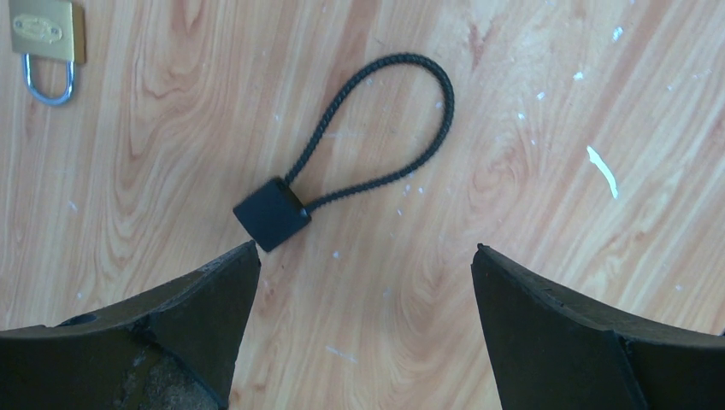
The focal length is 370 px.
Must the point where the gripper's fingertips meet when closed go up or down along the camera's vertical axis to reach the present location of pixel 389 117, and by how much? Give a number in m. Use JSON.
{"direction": "up", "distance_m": 0.069}

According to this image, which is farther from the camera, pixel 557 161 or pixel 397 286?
pixel 397 286

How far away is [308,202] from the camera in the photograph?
0.224 m

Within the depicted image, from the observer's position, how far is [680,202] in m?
0.205

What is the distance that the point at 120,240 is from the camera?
0.792 ft

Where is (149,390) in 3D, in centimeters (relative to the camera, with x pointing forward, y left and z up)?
(7.4, 4.5, -3.7)

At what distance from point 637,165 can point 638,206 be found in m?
0.024

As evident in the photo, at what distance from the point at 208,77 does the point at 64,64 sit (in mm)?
87

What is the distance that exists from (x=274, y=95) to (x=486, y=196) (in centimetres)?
13.5

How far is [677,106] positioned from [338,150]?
18.4 centimetres

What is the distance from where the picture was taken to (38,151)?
231 mm

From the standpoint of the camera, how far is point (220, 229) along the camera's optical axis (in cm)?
23.3

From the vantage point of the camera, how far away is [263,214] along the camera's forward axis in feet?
0.680

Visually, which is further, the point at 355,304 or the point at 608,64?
the point at 355,304

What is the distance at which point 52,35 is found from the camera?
0.660ft

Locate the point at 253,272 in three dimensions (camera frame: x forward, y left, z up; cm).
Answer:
(14.2, 4.5, -2.5)

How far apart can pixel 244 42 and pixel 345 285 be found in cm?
15.5

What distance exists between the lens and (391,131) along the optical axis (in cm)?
21.0

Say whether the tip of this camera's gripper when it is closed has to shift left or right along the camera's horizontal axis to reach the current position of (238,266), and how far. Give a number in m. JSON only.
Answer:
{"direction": "left", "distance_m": 0.043}

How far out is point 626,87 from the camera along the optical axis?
0.194 metres

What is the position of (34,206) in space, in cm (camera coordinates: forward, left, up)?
(24.1, 22.0, 0.1)

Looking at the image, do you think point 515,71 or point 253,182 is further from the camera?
point 253,182

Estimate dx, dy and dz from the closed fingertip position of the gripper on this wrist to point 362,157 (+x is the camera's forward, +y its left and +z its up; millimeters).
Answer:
(66, 3, 47)

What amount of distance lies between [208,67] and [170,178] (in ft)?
0.237

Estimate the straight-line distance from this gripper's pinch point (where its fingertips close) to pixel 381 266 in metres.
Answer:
0.083
